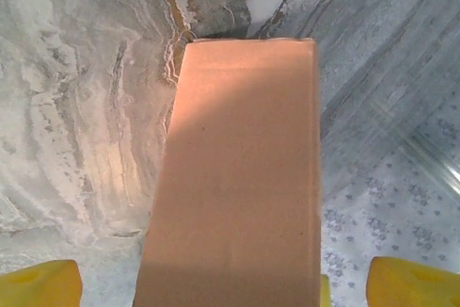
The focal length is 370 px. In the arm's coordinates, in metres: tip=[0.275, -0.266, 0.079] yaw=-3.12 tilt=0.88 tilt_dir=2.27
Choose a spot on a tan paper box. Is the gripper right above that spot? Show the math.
Tan paper box: at (229, 282)
Where the gripper would land: (98, 104)
Error right in the picture ≈ -0.001 m
Error up in the picture ≈ 0.014 m (measured in the arm's xy plane; from this camera angle, the point appears below the landing spot)
Picture right, in the arm's axes = (cos(yaw), sin(yaw)) = (cos(-3.12), sin(-3.12)) = (-1.000, -0.022)
Picture up, in the arm's axes = (-sin(yaw), cos(yaw)) = (0.022, -1.000)
Move = error right × picture right + error up × picture up = -0.001 × (-1.000, -0.022) + 0.014 × (0.022, -1.000) = (0.001, -0.014) m
Target = tip + move = (0.275, -0.266) + (0.001, -0.014) = (0.276, -0.280) m
Length of the move = √(0.001² + (-0.014)²) = 0.014 m
Lined up (within 0.02 m)? 0.014 < 0.02, so yes
